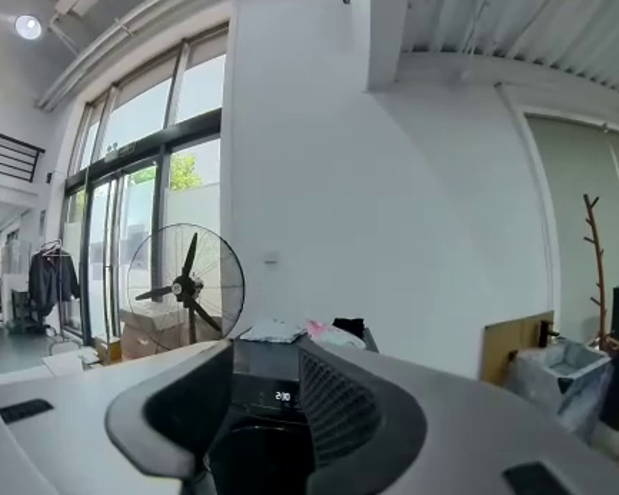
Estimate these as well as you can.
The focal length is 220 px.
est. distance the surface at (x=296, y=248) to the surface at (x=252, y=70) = 1.8m
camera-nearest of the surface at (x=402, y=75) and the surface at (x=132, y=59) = the surface at (x=402, y=75)
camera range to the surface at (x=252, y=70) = 1.7m
